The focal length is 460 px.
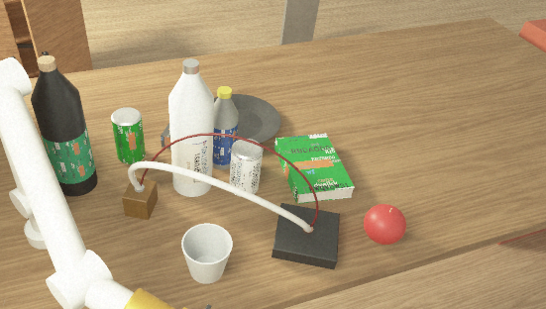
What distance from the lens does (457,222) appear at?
1.046m

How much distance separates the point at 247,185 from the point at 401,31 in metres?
1.013

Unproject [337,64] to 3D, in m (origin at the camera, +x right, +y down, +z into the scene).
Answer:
(0.200, -0.282, 1.495)

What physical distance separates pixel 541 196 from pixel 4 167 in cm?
124.5

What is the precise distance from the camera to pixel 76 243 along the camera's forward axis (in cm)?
58.3

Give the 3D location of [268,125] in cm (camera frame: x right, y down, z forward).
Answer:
(-1.4, -7.6, 121.5)

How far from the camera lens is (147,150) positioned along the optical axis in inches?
43.63

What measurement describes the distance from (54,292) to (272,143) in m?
0.699

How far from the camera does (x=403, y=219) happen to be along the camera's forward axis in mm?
944

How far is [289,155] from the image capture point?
1100mm

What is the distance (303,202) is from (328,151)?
160mm

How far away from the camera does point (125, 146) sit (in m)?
1.023

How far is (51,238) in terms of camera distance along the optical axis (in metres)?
0.574

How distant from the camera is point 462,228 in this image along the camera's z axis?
3.395 ft

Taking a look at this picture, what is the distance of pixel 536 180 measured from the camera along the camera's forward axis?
3.869 feet

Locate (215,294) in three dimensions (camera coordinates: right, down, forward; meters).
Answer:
(-0.106, 0.258, 0.841)

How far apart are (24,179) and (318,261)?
548mm
